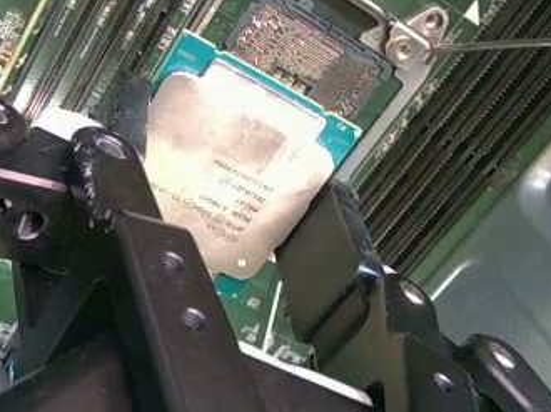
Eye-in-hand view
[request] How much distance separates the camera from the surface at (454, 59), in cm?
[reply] 22.8cm
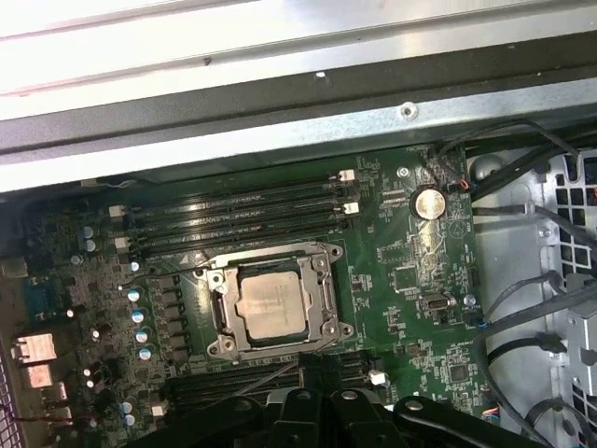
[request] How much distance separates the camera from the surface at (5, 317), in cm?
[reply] 22.8cm
